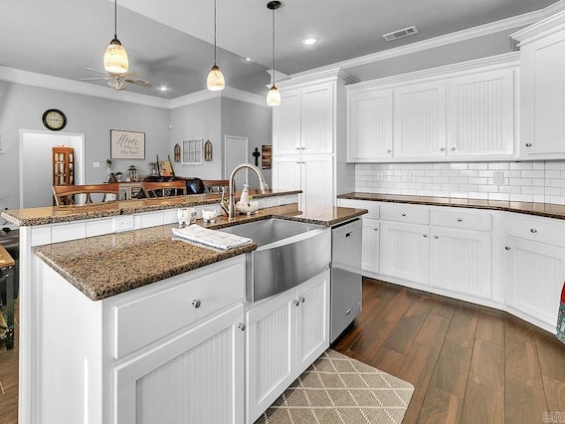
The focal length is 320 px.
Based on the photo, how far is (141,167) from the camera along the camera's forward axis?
25.4 ft

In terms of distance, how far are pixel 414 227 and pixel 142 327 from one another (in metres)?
2.95

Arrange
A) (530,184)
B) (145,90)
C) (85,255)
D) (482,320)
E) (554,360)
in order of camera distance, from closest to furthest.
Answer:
(85,255) < (554,360) < (482,320) < (530,184) < (145,90)

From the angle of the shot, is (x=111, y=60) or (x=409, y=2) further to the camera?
(x=409, y=2)

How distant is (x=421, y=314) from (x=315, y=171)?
7.01ft

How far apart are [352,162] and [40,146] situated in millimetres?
7412

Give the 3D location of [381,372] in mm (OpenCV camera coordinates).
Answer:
(626, 1013, 2013)

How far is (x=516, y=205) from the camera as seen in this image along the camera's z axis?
2935 millimetres

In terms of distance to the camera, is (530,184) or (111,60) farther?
(530,184)

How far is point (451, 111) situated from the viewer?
11.1 ft

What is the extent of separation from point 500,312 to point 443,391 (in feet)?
4.76

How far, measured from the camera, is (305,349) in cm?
193

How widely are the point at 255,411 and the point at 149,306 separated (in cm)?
86

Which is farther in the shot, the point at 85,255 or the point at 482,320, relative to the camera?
the point at 482,320

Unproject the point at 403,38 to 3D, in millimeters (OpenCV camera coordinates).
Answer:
(1260, -1807, 3320)

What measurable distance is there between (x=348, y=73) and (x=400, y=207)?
190 centimetres

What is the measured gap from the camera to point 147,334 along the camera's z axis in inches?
40.8

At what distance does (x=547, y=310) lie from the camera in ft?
8.03

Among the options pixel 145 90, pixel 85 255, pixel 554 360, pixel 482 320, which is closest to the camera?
pixel 85 255

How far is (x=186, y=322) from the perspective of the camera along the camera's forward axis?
3.80ft

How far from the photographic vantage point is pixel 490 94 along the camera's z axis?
10.2ft

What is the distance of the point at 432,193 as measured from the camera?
12.6ft

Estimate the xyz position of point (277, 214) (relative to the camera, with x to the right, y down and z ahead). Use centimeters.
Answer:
(-4, 2, 239)
